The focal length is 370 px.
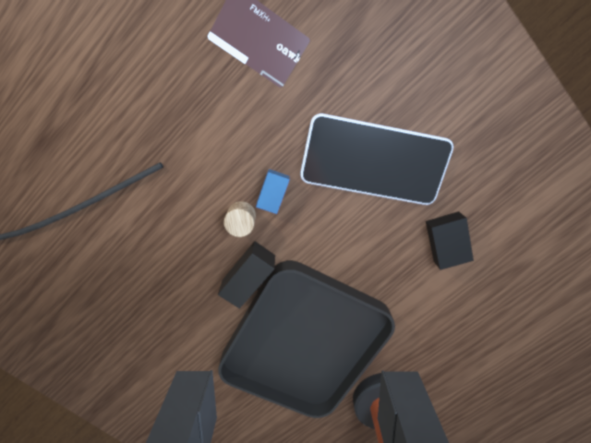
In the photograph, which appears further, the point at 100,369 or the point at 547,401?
the point at 547,401

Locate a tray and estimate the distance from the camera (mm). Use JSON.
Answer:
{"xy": [305, 341], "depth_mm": 495}

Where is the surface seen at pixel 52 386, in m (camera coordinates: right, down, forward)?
(-0.340, 0.230, 0.518)

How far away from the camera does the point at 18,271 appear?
1.482 feet

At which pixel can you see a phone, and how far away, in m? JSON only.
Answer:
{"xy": [375, 159], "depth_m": 0.402}

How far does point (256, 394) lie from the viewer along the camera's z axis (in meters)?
0.500

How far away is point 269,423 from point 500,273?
0.385 meters

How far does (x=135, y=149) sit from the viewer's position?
1.315 feet

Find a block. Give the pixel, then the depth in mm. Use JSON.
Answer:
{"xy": [272, 191], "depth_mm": 404}

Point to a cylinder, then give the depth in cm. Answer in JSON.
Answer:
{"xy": [240, 219], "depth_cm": 40.4}

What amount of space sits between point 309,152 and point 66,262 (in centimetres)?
32.0

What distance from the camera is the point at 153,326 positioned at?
19.08 inches

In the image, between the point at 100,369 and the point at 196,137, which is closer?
the point at 196,137

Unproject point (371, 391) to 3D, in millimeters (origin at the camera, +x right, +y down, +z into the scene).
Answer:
(103, 230, 507)

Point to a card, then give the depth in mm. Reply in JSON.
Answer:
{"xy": [259, 39], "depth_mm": 364}

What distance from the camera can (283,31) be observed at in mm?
362

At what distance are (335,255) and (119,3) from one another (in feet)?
1.124

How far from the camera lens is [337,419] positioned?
552mm

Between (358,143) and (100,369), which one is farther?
(100,369)

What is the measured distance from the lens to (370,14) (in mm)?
359

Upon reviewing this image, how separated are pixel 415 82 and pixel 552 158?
0.590 feet

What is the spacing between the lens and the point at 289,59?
0.371m
